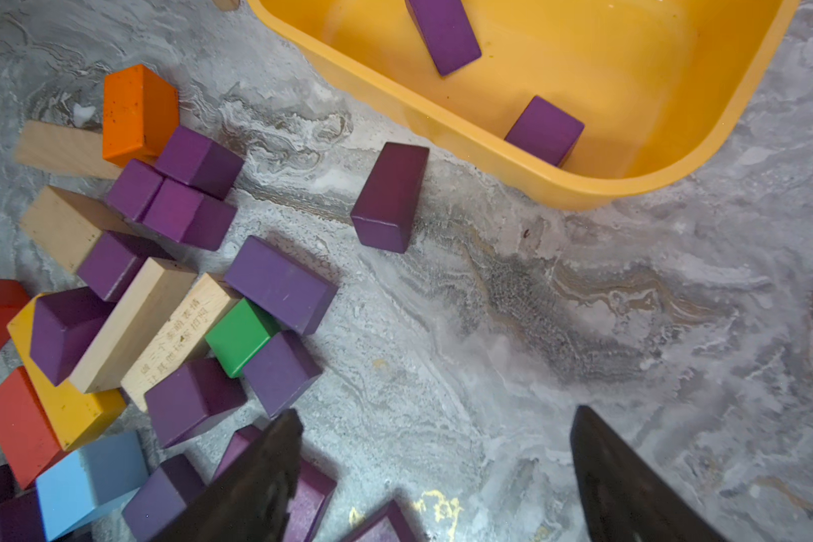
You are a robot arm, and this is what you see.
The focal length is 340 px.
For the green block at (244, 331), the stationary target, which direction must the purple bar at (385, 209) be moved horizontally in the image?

left

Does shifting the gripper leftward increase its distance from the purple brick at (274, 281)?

no

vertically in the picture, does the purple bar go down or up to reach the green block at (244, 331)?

down

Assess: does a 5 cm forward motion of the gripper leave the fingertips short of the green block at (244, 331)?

yes

